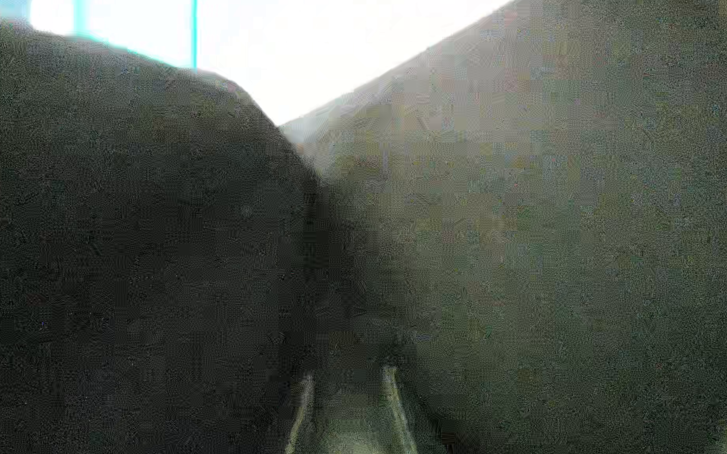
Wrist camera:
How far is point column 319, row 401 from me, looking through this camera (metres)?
Roughly 0.094 m
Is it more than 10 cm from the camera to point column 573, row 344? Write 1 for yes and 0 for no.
0
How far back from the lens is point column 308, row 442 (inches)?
Roughly 3.2 in
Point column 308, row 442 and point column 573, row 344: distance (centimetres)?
Roughly 7.8 cm
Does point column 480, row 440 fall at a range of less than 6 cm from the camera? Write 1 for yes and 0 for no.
0
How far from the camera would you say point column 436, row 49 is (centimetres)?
Roughly 8.7 cm
